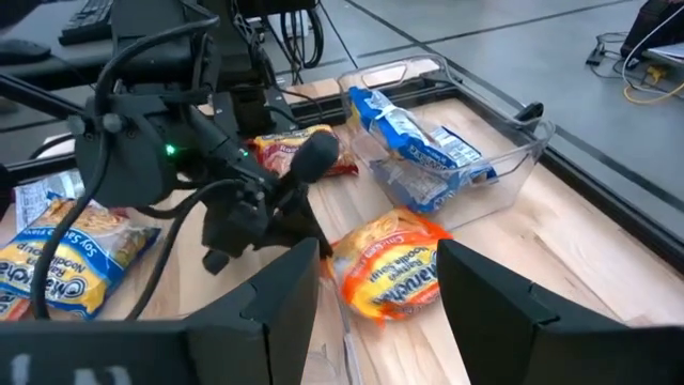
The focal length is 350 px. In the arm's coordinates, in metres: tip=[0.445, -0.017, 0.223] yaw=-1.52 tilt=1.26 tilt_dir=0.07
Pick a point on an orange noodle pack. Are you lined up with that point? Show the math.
Orange noodle pack: at (383, 261)
Where the gripper would land, going straight down: below the picture
Gap right in the picture ≈ 0.011 m
Gap up in the picture ≈ 0.144 m
Picture right, in the arm's axes = (cos(yaw), sin(yaw)) = (cos(-1.52), sin(-1.52)) = (0.051, -0.999)
Picture up, in the arm's axes = (-sin(yaw), cos(yaw)) = (0.999, 0.051)
Move = gap right · picture right + gap up · picture up = 0.011 · (0.051, -0.999) + 0.144 · (0.999, 0.051) = (0.144, -0.004) m
Goal = tip + move = (0.445, -0.017) + (0.144, -0.004) = (0.589, -0.021) m
Distance to move = √(0.144² + (-0.004)²) = 0.144 m
Lined up (within 0.02 m)? 0.144 ≥ 0.02, so no
